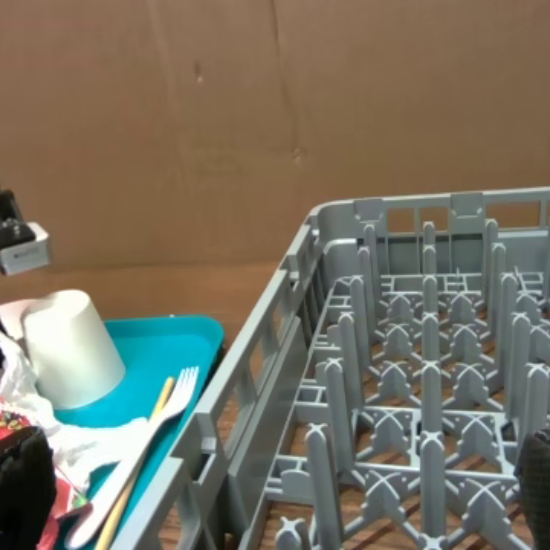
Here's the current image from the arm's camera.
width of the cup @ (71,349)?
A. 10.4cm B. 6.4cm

B. 6.4cm

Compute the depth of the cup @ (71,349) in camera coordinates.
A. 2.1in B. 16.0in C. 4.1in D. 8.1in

B. 16.0in

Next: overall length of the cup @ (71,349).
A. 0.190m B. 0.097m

B. 0.097m

